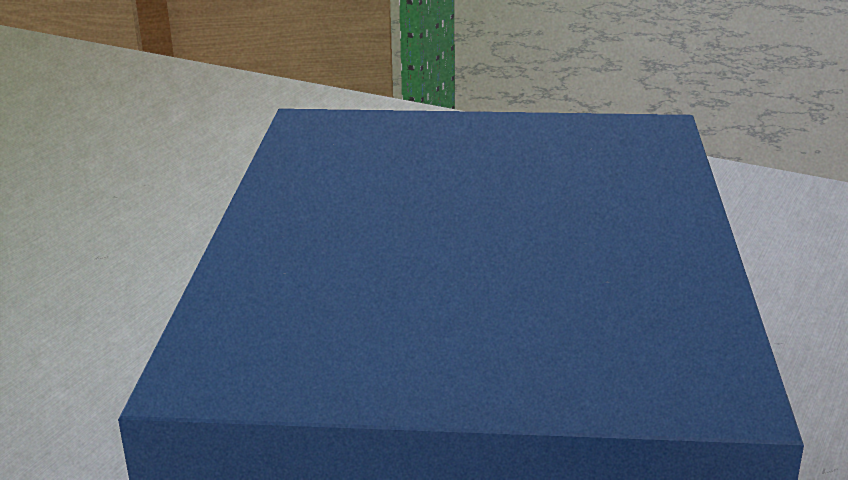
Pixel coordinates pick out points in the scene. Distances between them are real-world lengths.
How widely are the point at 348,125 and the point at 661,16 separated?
3.140 m

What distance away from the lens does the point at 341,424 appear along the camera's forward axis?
33.1cm

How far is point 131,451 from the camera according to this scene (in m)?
0.342

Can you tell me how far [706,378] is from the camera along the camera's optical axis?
0.348m

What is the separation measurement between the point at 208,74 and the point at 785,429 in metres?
0.450

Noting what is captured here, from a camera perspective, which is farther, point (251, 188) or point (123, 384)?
point (251, 188)

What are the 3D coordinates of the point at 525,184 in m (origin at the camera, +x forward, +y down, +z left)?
(0.471, -0.023, -0.043)

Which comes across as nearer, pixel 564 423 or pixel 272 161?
pixel 564 423

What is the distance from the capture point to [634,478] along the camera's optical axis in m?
0.331

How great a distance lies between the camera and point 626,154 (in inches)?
19.52

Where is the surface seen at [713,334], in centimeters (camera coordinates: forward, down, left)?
(36.9, 3.1, -9.5)

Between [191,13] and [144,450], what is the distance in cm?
181.8

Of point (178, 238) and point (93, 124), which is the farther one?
point (93, 124)

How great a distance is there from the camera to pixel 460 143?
509 mm

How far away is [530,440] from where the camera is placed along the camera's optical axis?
0.327m

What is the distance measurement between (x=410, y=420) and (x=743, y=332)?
118mm

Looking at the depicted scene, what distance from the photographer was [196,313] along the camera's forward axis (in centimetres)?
38.6
